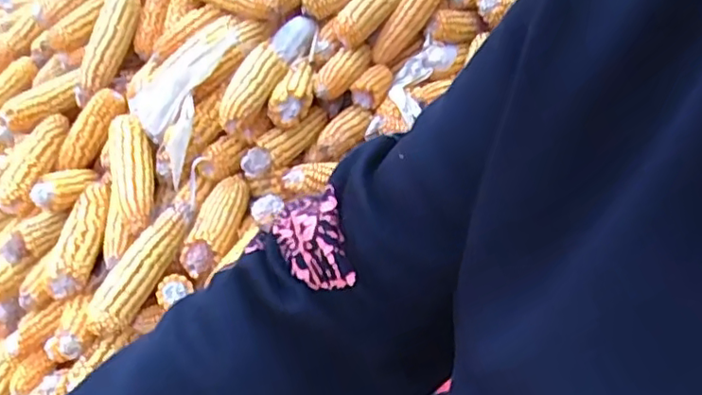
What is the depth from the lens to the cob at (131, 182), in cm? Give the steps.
Edges: (124, 114), (138, 234)
Actual size across the view ≈ 13.7 cm
Size in the image = sqrt((138 - 124)^2 + (234 - 114)^2) = 121 px
Focal length ≈ 620 px
Depth = focal length * actual size / size in the image = 620 * 13.7 / 121 = 70.2 cm
